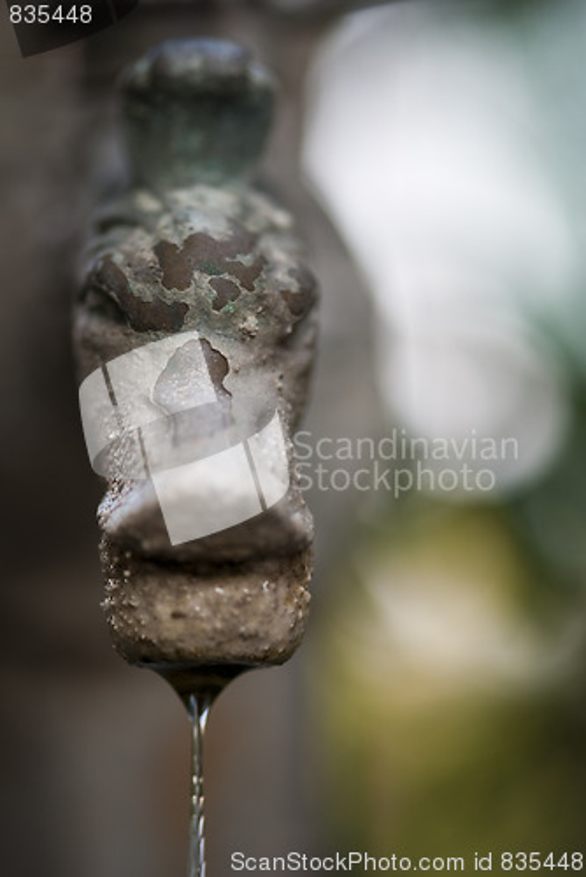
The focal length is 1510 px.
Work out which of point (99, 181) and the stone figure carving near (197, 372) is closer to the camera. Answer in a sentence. Measured from the camera, the closer of point (99, 181) and the stone figure carving near (197, 372) is the stone figure carving near (197, 372).
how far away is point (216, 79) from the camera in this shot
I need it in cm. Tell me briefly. Along the camera's viewing axis, point (216, 79) is 24.8cm out.
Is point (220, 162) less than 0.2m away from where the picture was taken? no
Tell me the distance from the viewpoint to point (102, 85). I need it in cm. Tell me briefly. Point (102, 85) has a depth from the camera of 30.7cm.
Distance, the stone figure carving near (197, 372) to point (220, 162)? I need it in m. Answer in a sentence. Between the stone figure carving near (197, 372) and point (220, 162), the distance is 0.060m.
